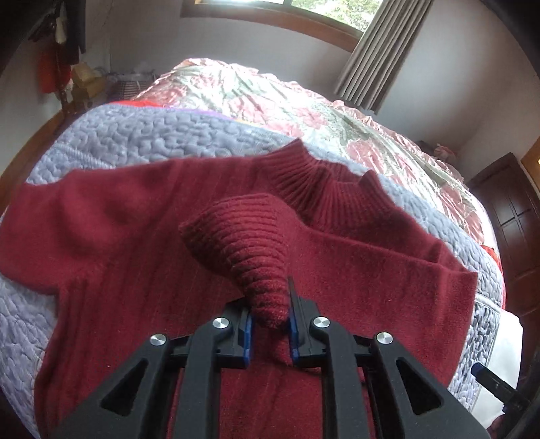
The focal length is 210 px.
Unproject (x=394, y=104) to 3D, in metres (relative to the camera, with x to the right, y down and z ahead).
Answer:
(0.916, -0.912, 1.098)

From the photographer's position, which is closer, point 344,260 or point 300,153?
point 344,260

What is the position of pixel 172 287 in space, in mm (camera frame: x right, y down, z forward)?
(-76, 46, 145)

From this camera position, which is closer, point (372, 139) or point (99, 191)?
point (99, 191)

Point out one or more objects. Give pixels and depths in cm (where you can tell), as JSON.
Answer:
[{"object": "shiny floral cover", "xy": [270, 94], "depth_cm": 79.0}, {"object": "dark wooden cabinet", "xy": [509, 229]}, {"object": "ribbed sleeve cuff", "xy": [243, 243], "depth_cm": 9.9}, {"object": "grey quilted blanket", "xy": [141, 137], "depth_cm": 23.6}, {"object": "dark red knit sweater", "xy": [128, 237], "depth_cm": 15.5}]

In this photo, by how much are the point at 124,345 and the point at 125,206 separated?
0.125 m

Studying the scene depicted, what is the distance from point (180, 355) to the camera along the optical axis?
2.45 inches

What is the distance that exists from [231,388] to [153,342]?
108mm

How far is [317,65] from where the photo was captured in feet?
3.614

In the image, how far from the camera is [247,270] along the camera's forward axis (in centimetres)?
9.4

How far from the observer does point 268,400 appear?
0.126 meters

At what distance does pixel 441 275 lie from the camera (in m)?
0.165

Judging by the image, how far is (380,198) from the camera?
7.47 inches

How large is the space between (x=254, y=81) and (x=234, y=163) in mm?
902

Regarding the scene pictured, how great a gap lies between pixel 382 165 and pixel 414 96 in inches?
37.19

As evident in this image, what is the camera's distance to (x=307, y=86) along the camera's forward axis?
4.126 ft

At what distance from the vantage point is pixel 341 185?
0.199 meters

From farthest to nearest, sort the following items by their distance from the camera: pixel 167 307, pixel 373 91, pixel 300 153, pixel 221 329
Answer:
pixel 373 91, pixel 300 153, pixel 167 307, pixel 221 329
